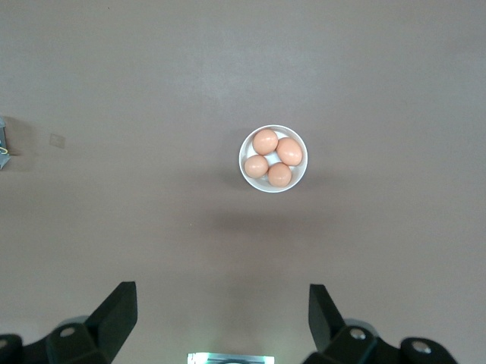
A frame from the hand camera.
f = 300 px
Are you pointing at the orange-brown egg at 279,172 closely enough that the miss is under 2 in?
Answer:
nope
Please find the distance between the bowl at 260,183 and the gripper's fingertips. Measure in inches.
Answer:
15.0 in
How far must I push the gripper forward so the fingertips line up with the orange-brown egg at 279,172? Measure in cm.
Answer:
36.3 cm
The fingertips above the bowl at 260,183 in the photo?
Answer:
nope
